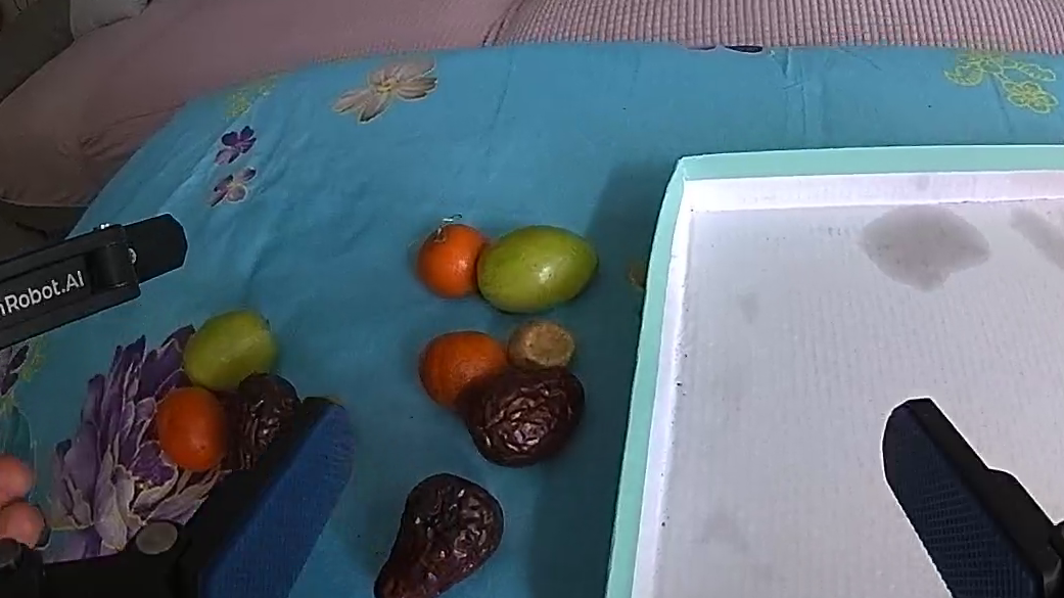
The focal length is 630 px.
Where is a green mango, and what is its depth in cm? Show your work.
Pixel: (528, 270)
Edge pixels: (480, 289), (592, 246)
Size in pixels = sqrt((592 - 480)^2 + (289 - 246)^2) = 120 px
Real size: about 5.1 cm
Depth = focal length * real size / size in pixels = 630 * 5.1 / 120 = 26.8 cm
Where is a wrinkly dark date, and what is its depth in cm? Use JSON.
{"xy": [450, 533], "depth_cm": 17.4}
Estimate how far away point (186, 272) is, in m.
0.325
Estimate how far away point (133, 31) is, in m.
0.912
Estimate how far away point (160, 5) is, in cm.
101.0
